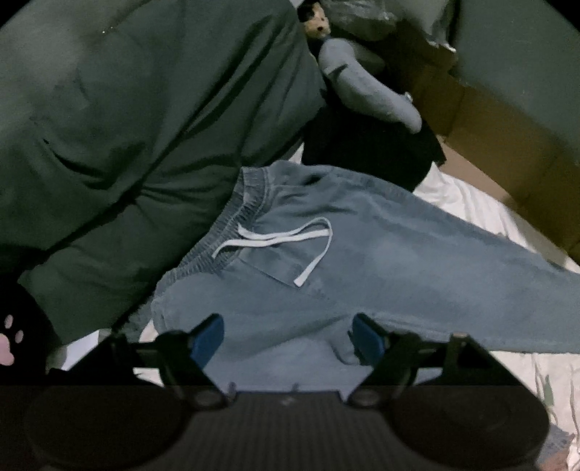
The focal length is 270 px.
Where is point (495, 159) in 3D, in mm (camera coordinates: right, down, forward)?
(569, -262, 516)

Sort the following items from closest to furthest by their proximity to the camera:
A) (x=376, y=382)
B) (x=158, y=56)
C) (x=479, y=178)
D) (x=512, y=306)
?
(x=376, y=382) → (x=158, y=56) → (x=512, y=306) → (x=479, y=178)

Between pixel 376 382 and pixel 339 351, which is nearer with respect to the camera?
pixel 376 382

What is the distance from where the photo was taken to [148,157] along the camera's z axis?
1.124 feet

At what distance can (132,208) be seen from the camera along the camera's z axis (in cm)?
37.3

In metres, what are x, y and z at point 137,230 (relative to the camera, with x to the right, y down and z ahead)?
(-0.237, -0.043, 0.389)

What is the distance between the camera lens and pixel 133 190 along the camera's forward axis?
0.361 metres

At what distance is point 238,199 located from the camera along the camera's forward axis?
497mm

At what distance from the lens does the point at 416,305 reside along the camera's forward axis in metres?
0.401

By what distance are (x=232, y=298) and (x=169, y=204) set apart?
18.8 centimetres

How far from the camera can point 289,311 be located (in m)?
0.411

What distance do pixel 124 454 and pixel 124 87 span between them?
40.6 cm

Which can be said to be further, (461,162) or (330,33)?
(461,162)

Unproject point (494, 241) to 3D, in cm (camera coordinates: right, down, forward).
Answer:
(45.0, -3.3, 44.1)

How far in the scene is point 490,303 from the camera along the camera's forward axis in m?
0.390

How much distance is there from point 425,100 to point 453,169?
0.206 m

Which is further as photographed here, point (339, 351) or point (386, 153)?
point (386, 153)

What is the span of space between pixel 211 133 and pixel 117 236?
22.4 cm

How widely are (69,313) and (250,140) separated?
442mm

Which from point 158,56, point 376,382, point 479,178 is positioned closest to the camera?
point 376,382

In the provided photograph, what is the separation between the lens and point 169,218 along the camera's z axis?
41.8 centimetres

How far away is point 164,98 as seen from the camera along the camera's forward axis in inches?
12.31

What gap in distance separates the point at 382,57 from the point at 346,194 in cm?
44.8
